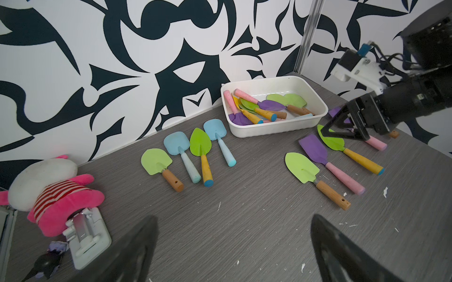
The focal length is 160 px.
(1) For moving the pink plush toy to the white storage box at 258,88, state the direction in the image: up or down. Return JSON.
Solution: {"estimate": "up"}
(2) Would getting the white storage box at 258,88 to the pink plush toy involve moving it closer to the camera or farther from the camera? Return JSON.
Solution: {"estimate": "closer"}
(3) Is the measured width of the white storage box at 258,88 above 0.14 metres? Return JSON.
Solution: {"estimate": true}
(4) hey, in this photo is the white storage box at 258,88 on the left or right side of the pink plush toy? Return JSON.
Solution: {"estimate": "right"}
